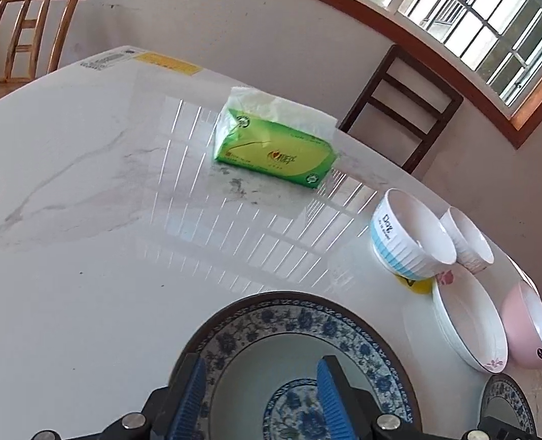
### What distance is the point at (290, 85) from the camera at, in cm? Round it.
108 cm

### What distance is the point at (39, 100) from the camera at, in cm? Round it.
31 cm

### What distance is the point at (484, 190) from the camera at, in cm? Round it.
122 cm

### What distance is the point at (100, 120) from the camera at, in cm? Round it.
33 cm

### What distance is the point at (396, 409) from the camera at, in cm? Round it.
20 cm

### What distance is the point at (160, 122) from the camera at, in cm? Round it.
37 cm

